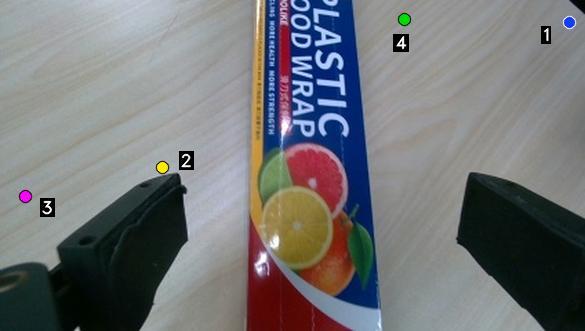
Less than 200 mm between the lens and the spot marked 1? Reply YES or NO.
NO
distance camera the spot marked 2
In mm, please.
Approximately 169 mm
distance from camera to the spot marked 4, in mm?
Approximately 230 mm
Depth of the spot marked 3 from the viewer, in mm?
Approximately 153 mm
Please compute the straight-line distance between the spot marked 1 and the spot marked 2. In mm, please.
Approximately 353 mm
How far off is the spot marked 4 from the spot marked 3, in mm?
Approximately 270 mm
